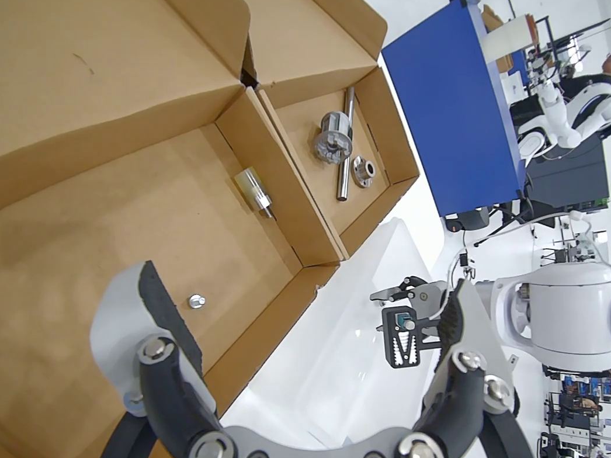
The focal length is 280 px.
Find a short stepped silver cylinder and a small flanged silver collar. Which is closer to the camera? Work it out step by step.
Short stepped silver cylinder: pixel (254, 188), depth ≈ 31.0 cm
Small flanged silver collar: pixel (363, 170), depth ≈ 49.1 cm
Depths: 31.0 < 49.1
Answer: short stepped silver cylinder
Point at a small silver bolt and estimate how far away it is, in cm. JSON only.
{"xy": [195, 301], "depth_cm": 25.8}
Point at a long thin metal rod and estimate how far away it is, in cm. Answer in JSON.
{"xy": [342, 184], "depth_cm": 44.8}
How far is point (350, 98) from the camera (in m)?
0.490
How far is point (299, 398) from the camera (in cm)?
35.0
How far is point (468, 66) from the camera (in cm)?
77.3
